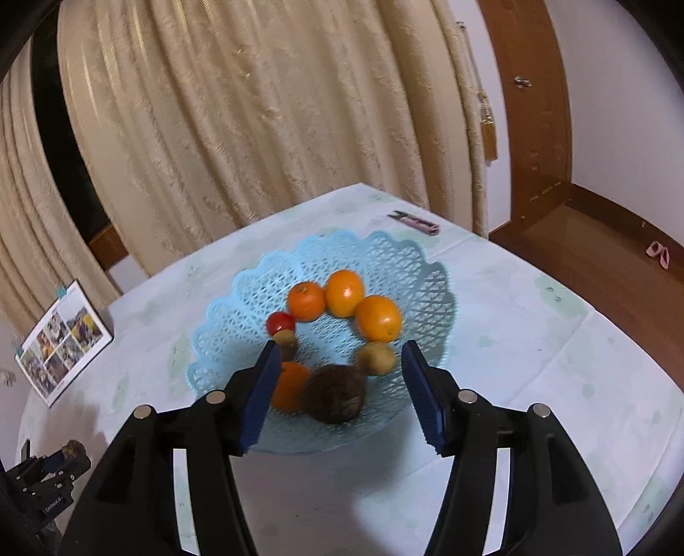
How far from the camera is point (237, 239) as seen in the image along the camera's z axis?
0.462 m

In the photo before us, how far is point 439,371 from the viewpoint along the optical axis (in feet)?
0.290

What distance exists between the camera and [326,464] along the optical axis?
0.145 metres

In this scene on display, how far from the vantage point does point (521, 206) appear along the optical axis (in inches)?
49.40

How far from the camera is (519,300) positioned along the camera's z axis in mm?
197

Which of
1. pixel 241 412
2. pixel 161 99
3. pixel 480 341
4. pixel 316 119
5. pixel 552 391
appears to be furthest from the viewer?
pixel 316 119

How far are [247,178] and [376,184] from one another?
1.252ft

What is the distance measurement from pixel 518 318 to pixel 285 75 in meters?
0.761

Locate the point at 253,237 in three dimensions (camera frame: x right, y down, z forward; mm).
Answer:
(-156, -78, 460)

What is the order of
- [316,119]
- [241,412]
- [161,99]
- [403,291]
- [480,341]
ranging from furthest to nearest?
[316,119] > [161,99] > [403,291] > [480,341] > [241,412]

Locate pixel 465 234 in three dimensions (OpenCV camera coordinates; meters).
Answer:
(0.158, -0.058, 0.298)

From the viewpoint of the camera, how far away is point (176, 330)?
0.315 metres

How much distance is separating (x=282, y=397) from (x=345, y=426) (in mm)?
52

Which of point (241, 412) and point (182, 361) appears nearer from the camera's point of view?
point (241, 412)

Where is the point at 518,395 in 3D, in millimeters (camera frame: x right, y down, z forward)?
(123, 79, 137)

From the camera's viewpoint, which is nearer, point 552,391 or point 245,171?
point 552,391

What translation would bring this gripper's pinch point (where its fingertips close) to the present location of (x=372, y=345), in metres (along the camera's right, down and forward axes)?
(0.023, 0.010, 0.054)

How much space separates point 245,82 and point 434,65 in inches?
21.74

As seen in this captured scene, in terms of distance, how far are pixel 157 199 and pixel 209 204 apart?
0.161 meters

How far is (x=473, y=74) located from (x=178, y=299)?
1255mm

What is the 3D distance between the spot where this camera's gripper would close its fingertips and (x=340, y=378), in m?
0.029

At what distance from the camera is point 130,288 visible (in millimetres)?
685

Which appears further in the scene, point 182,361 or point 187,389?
point 182,361

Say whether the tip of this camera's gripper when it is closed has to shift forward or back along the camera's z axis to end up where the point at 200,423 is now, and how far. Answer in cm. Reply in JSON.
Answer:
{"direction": "back", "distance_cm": 6.9}

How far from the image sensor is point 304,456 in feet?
0.501

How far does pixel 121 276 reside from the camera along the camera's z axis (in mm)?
651

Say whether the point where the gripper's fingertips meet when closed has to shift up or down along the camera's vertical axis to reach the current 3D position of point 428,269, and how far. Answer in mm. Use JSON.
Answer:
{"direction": "up", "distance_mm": 45}
